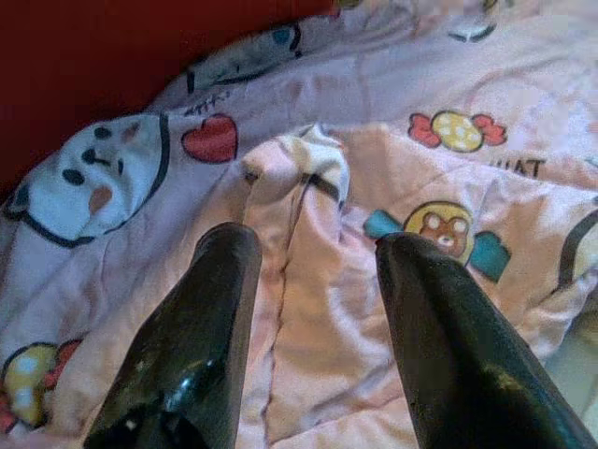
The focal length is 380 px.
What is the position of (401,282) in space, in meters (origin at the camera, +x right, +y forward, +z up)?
(0.025, 0.086, -0.014)

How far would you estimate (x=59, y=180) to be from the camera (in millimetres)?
388

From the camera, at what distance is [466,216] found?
32.7 cm

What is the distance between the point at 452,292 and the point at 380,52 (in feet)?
1.600

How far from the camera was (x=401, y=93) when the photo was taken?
0.462 meters

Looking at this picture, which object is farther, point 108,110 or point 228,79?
point 228,79

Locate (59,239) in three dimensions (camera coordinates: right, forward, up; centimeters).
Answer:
(-23.1, 36.6, -1.8)

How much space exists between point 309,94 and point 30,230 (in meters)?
0.325

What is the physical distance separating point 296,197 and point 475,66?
14.29 inches

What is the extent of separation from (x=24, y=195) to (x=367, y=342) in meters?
0.367

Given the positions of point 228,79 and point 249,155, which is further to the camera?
point 228,79

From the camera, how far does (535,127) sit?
0.446 meters

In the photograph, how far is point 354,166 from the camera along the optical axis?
0.368m

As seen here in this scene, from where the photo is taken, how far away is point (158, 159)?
0.410 m

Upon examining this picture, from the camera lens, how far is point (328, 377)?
27.7cm

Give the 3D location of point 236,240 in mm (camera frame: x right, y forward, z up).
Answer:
(-13, 86, -4)

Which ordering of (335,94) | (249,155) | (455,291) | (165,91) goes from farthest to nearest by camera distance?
(165,91) > (335,94) > (249,155) > (455,291)

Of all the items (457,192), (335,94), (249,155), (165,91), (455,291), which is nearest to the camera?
(455,291)

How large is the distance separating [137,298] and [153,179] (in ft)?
0.490

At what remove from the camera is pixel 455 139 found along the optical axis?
436 mm

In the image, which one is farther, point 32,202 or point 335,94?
point 335,94

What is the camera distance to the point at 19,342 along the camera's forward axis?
31.1cm
